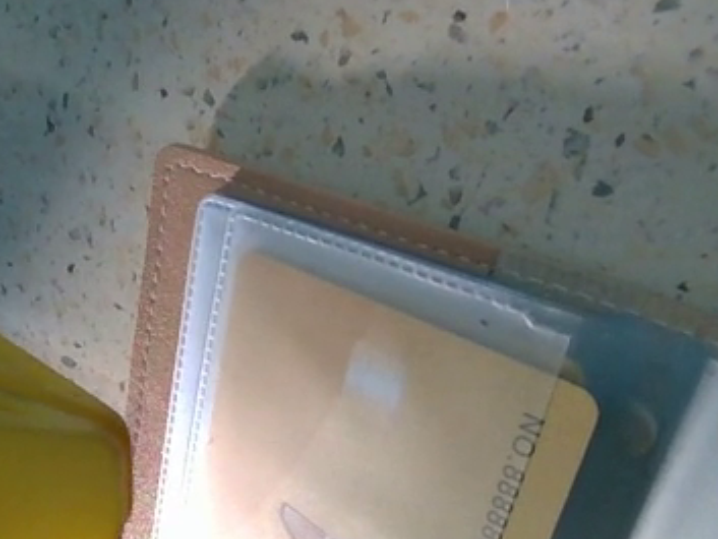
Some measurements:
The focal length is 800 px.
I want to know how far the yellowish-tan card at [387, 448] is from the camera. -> 109 mm
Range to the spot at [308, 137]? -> 121 mm
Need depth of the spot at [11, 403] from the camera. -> 83 mm
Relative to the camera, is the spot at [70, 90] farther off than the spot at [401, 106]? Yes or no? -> yes
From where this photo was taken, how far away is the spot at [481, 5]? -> 105 mm
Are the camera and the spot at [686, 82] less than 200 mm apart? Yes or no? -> yes
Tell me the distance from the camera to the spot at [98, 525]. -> 87 mm
